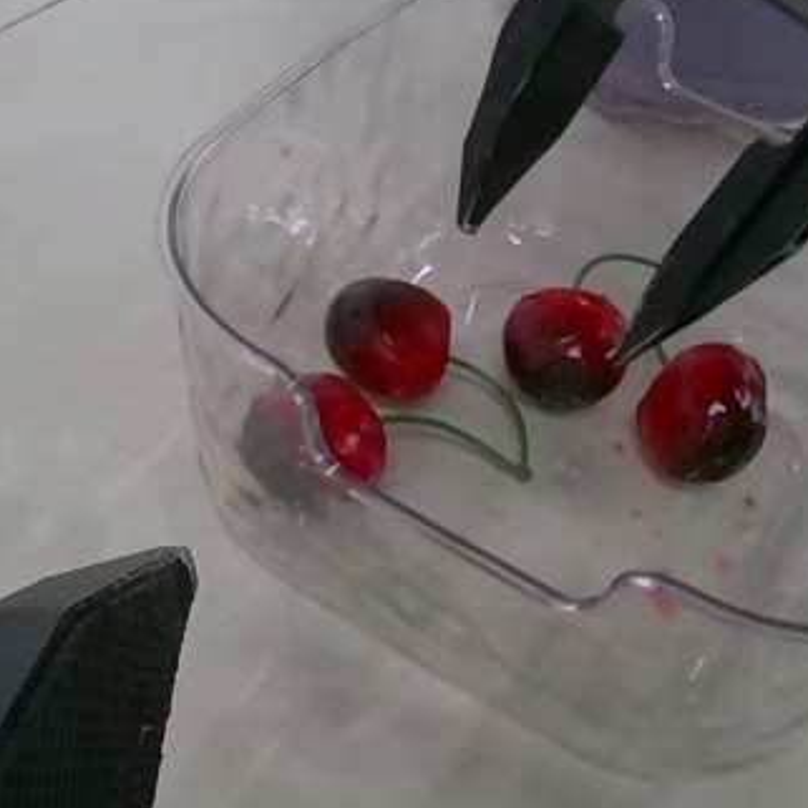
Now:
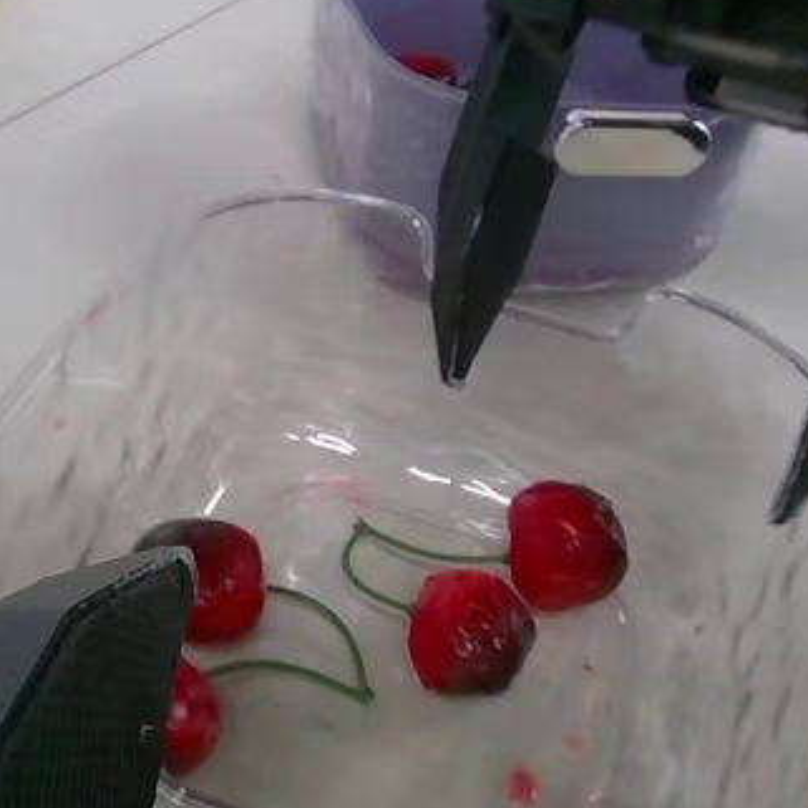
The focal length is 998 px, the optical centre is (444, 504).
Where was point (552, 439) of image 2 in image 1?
hidden
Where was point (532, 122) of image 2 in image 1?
moved
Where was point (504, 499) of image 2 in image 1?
hidden
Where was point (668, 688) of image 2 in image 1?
out of view
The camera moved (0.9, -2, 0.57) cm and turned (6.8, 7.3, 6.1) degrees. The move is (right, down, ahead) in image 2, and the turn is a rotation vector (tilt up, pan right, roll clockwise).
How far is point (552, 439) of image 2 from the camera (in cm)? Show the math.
Match in image 1: hidden, so can't triangulate
Depth by eye ~ 29.9 cm
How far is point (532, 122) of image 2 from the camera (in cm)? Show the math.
Match in image 1: it moved, so can't triangulate
Depth by eye ~ 19.4 cm
